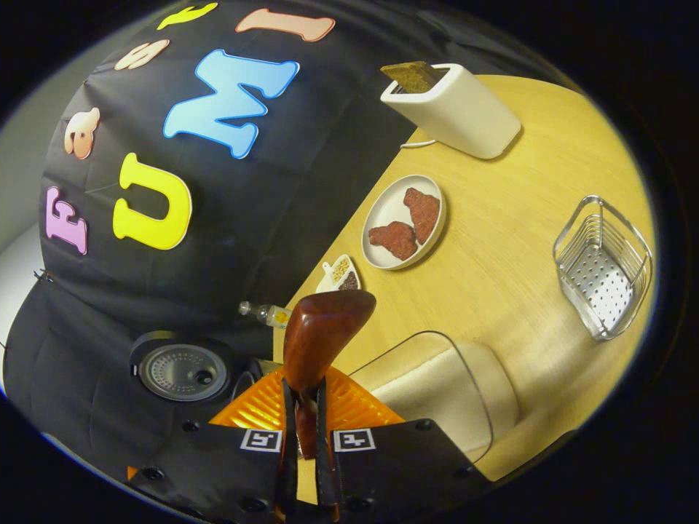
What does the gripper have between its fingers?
A reddish-brown wooden-looking handle
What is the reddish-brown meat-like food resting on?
The reddish-brown pieces are on a round white plate.
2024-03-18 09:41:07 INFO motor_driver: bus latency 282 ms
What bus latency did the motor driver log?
282 ms
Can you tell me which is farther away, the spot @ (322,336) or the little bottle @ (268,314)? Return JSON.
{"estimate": "little bottle"}
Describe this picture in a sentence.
A gripper's wide-angle camera looks over a light wooden table with a plate of food, a white toaster-like container and a metal basket, beside black fabric decorated with colourful letters.
